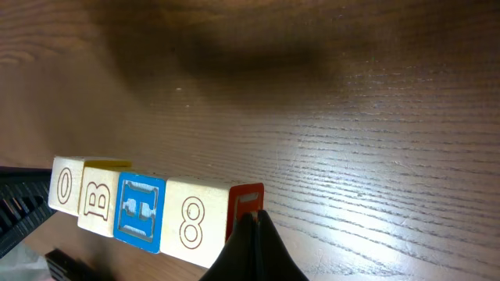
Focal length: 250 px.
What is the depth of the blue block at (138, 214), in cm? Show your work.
Actual span ≈ 3.0 cm
Edges: (135, 246), (143, 175)
Span in the image = √((143 - 135)² + (246 - 175)²) = 71 px
Depth = focal length · actual span / span in the image = 250 · 3.0 / 71 = 10.6 cm
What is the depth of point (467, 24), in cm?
12.1
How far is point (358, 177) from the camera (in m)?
0.167
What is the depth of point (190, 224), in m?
0.093
